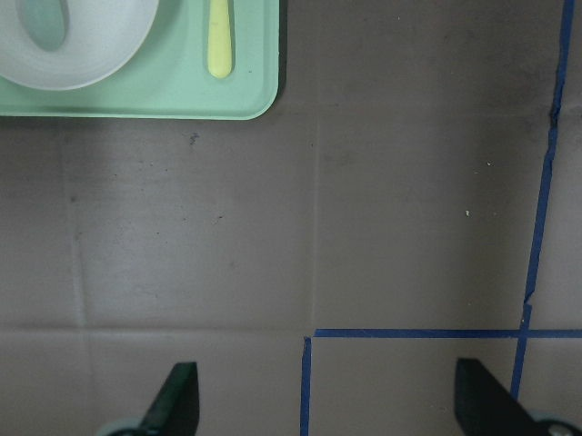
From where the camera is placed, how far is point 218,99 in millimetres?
403

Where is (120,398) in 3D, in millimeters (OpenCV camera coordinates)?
(-194, 203, 476)

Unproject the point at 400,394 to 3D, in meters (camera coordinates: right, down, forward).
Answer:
(0.124, 0.201, 0.483)

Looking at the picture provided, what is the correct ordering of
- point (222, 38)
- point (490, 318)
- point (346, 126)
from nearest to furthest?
point (222, 38), point (346, 126), point (490, 318)

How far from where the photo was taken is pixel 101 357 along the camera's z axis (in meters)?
0.464

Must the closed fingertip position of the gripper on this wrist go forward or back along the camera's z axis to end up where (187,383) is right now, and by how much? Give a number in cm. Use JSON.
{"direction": "back", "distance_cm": 2.7}

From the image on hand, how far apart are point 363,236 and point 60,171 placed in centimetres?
31.1

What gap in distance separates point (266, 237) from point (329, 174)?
0.091m

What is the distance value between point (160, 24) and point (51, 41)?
0.102 m

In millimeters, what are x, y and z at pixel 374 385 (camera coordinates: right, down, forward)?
(93, 189, 479)

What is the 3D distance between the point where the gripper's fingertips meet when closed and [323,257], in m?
0.283

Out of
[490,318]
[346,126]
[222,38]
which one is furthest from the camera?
[490,318]

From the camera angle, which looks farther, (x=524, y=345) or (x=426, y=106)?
(x=524, y=345)

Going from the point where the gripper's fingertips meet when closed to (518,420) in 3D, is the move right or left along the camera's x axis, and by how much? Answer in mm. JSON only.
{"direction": "right", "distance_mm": 47}

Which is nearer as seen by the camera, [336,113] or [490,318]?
[336,113]

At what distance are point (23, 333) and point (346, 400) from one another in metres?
0.365

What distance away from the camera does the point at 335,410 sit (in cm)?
48.6

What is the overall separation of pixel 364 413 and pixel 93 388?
0.309 meters

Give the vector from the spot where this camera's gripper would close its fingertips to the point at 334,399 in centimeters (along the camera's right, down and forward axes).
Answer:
(3.6, 14.8, 32.2)

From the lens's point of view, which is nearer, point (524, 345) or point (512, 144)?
point (512, 144)

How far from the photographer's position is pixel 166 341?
0.462 metres

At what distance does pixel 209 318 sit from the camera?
17.97 inches

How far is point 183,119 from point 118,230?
132mm

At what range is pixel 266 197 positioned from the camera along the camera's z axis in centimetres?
42.7

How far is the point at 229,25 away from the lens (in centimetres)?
38.6

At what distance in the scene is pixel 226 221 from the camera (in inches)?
17.00

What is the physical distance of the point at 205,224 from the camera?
1.419 feet
